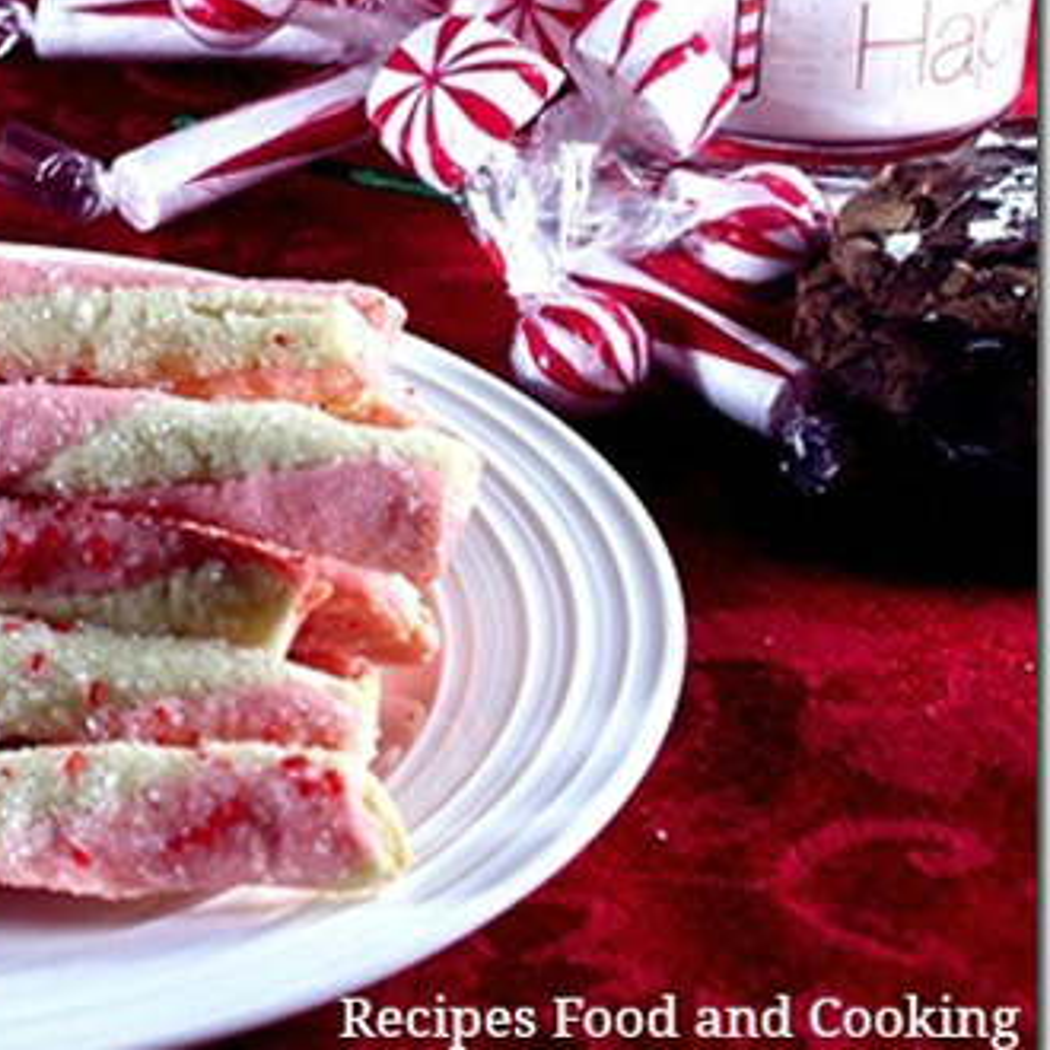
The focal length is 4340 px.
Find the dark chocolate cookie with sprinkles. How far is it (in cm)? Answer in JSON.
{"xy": [930, 342], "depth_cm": 52.3}
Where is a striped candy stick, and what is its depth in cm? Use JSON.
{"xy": [189, 154], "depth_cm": 62.5}
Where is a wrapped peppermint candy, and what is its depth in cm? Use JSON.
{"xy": [125, 27], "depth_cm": 67.4}
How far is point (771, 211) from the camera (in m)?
0.583
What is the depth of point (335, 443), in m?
0.472
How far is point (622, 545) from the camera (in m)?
0.503
